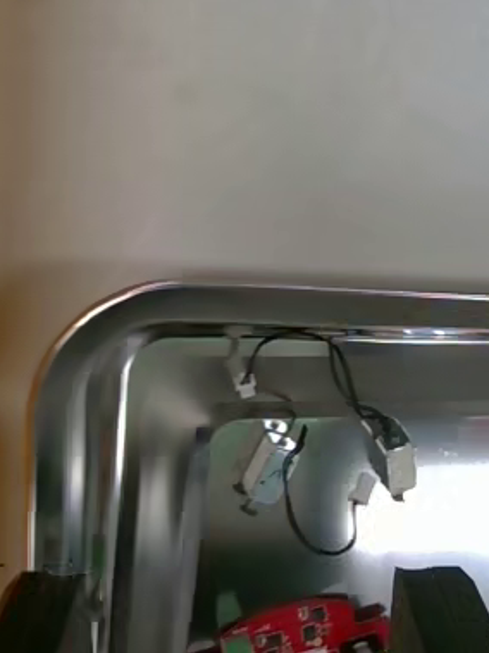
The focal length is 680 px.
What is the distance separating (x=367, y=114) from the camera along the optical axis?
0.670 ft

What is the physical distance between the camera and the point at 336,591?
0.902ft

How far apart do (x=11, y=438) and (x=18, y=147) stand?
93mm

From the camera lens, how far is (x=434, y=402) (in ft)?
0.819

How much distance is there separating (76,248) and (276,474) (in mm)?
106

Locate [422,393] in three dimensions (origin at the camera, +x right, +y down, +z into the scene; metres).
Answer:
(0.064, 0.024, 0.247)

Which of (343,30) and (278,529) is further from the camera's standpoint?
(278,529)

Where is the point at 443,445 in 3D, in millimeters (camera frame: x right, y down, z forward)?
(75, 44, 259)

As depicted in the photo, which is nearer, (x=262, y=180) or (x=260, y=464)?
(x=262, y=180)

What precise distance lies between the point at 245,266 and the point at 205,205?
24 mm

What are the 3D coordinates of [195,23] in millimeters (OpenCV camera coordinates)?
(-14, -85, 183)

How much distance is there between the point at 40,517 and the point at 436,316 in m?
0.130

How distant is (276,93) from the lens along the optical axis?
0.196m

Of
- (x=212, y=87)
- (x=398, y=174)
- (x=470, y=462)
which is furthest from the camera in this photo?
(x=470, y=462)

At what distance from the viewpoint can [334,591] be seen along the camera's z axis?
10.81 inches

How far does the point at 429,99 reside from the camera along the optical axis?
0.207 metres

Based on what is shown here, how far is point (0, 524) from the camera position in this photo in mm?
232

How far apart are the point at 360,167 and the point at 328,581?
6.34 inches

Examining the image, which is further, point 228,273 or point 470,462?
point 470,462

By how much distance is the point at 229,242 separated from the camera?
0.211 meters

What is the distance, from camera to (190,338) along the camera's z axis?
21.8 cm

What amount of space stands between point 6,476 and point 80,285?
0.070m

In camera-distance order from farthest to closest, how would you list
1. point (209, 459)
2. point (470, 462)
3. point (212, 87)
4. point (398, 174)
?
point (470, 462), point (209, 459), point (398, 174), point (212, 87)
